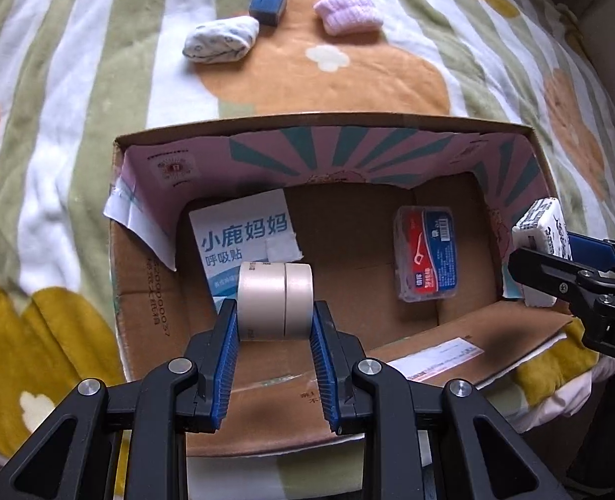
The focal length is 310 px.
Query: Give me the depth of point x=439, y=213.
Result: 24.4 cm.
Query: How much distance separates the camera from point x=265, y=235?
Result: 19.9 cm.
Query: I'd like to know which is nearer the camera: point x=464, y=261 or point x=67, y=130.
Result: Point x=67, y=130.
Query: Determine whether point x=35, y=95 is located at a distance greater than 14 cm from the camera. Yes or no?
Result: Yes.
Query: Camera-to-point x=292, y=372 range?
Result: 22.5 cm.
